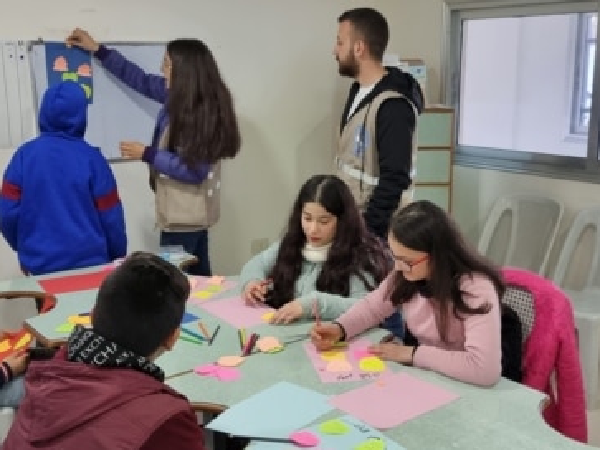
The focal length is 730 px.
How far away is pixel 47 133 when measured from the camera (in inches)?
113

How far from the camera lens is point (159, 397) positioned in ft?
4.53

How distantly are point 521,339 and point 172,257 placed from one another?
61.2 inches

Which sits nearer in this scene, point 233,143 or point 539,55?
point 233,143

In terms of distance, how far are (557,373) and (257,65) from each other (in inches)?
108

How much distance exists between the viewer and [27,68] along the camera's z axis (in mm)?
3552

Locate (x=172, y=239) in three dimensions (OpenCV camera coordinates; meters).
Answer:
(-0.61, 0.07, 3.53)

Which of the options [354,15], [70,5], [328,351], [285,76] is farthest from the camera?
[285,76]

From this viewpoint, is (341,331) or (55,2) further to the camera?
(55,2)

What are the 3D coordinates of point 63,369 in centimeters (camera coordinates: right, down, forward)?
(-44, 27, 137)

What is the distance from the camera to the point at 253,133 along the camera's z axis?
436 centimetres

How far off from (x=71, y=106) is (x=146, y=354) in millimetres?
1653

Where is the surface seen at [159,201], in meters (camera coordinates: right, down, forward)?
(-0.65, -0.11, 3.41)

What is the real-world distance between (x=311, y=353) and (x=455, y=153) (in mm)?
2845

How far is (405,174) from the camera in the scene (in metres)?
2.95

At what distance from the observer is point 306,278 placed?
2.55 metres

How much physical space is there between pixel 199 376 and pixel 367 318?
22.0 inches

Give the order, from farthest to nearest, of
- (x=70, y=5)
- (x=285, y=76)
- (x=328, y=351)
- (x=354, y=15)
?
(x=285, y=76) > (x=70, y=5) > (x=354, y=15) > (x=328, y=351)

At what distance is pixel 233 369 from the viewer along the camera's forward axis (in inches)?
78.6

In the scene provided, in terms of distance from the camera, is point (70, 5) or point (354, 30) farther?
point (70, 5)

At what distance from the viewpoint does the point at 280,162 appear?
4.51 m

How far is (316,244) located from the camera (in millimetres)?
2536

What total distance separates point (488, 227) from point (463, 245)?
2299 mm
